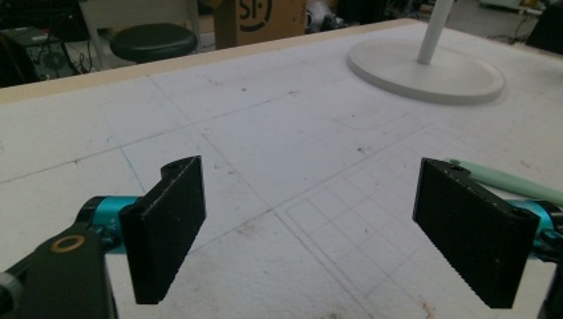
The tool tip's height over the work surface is 3.0 inches.
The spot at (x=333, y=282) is 0.0 inches above the work surface.
